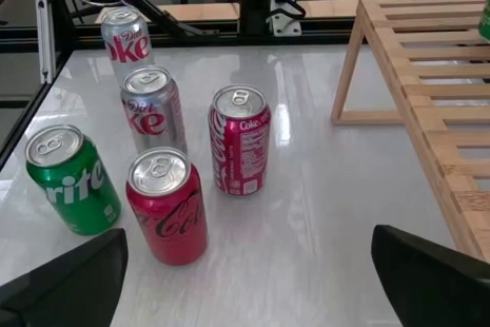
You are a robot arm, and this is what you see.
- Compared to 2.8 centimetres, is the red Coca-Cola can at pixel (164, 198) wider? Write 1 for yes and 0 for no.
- 1
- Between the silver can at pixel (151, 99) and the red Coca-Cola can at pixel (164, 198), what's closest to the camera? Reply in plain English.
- The closer one is the red Coca-Cola can.
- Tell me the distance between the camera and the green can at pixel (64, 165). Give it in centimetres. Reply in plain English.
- Roughly 30.8 centimetres.
